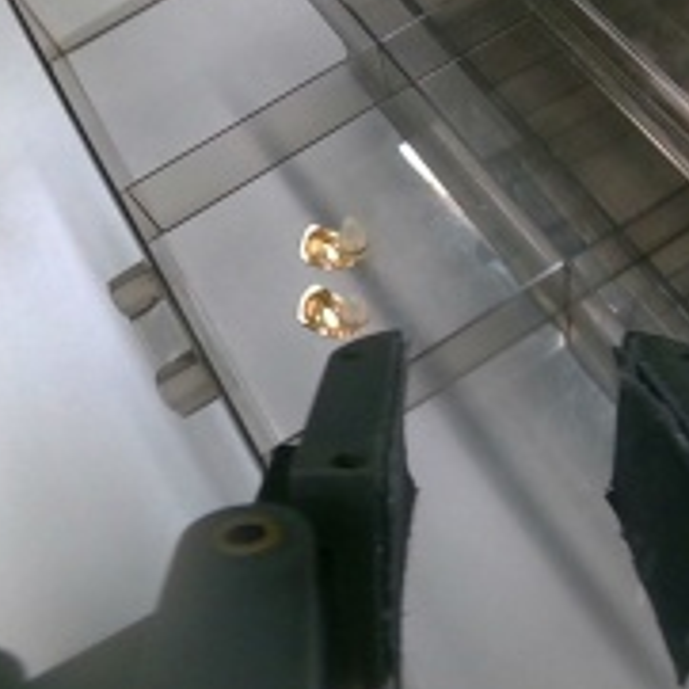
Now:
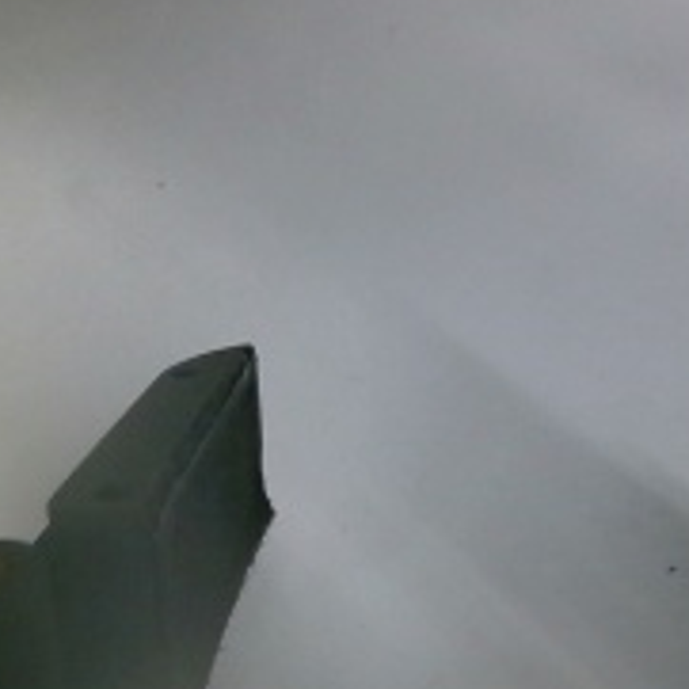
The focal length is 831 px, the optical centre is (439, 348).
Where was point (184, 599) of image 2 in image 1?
on the gripper
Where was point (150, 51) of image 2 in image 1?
[153, 515]
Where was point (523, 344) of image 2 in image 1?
out of view
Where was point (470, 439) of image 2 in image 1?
out of view
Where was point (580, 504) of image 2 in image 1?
out of view
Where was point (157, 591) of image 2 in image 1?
on the gripper
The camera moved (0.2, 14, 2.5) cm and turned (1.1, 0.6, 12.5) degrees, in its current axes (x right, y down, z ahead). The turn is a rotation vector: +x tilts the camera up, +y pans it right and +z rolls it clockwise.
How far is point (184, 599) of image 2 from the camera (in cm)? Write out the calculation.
In image 1: it moves with the camera, so can't triangulate
Estimated depth ≈ 7.2 cm
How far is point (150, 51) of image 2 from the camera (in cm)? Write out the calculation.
In image 1: (153, 515)
Lens distortion: small
Without the rotation = (153, 515) rotated by (-1.1, -0.6, -12.5) degrees = (187, 592)
Parallax in y = 592 - 51 = 541 px
Pixels from centre = 592 - 348 = 244 px
Depth = (focal length * move down - pixels from centre * move ahead) / parallax = (831 * 14 - 244 * 2.5) / 541 = (11634 - 610) / 541 = 11024 / 541 = 20.4 cm
